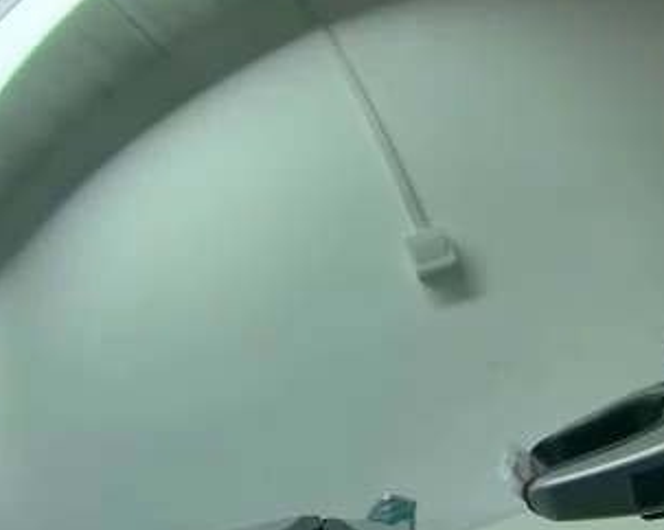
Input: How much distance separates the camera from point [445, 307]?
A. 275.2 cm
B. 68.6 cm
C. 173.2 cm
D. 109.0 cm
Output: B. 68.6 cm
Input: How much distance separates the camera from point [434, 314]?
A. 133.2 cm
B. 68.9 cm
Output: B. 68.9 cm
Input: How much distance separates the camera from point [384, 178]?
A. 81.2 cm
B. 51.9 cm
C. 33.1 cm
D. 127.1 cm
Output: A. 81.2 cm
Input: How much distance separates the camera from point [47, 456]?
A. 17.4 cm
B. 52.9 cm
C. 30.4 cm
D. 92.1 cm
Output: D. 92.1 cm
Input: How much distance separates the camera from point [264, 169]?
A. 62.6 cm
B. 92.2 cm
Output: B. 92.2 cm
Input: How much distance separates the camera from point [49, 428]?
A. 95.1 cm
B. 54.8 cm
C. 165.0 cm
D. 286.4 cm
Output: A. 95.1 cm
